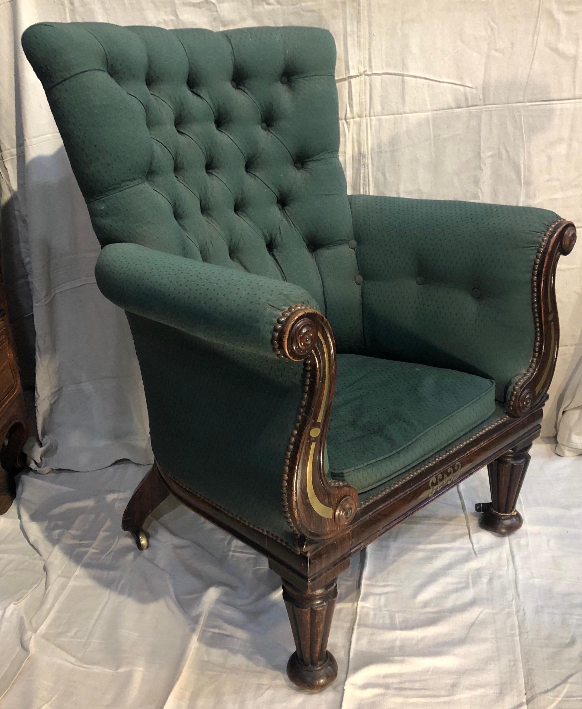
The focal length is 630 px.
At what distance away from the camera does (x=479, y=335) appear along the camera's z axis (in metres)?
1.19

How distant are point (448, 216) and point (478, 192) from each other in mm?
418

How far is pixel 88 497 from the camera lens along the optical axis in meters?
1.62

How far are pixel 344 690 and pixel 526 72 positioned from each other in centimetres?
137

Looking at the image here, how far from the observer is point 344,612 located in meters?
1.21

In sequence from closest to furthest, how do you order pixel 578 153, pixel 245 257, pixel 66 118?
pixel 66 118 < pixel 245 257 < pixel 578 153

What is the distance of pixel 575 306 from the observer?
1663 millimetres

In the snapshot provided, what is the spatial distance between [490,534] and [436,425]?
1.64ft

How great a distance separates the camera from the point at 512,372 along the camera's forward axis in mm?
1182

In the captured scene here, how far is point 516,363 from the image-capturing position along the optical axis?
3.85ft

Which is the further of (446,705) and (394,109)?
(394,109)

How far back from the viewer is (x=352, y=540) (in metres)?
0.97

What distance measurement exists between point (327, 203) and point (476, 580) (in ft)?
2.75

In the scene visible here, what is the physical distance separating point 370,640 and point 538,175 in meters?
1.15

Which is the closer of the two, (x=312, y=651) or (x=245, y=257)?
(x=312, y=651)

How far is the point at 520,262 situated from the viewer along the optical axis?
113cm

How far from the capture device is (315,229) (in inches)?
52.8

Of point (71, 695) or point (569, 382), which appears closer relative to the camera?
point (71, 695)

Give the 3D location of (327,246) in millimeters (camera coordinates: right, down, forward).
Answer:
(79, -233, 1359)

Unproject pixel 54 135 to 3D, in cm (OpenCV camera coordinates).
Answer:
(-58, -54, 155)

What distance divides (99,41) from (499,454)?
103 centimetres

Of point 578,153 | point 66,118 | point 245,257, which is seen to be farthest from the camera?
point 578,153

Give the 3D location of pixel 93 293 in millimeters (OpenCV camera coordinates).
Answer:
(-527, -162, 1674)
